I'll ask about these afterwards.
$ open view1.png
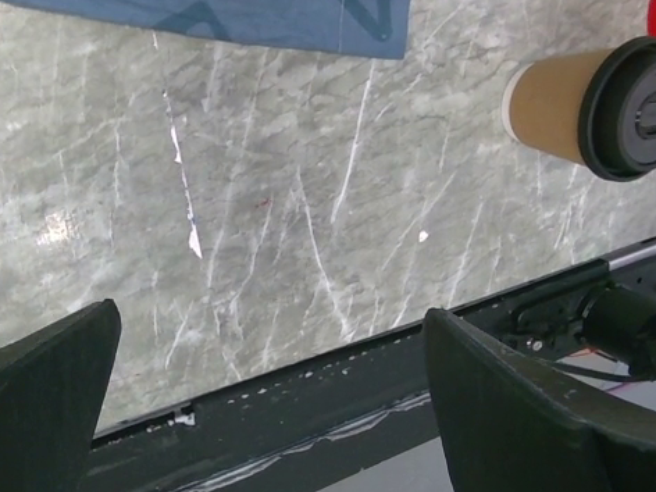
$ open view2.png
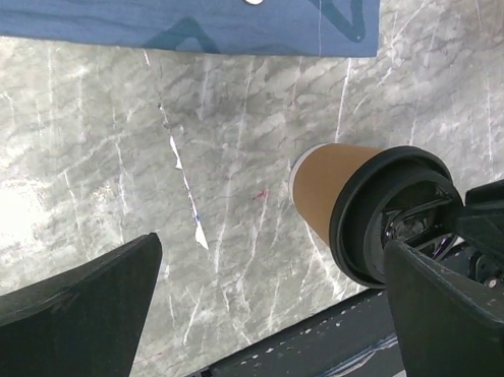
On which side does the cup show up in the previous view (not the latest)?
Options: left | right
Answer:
right
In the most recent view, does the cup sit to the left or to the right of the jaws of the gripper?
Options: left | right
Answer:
right
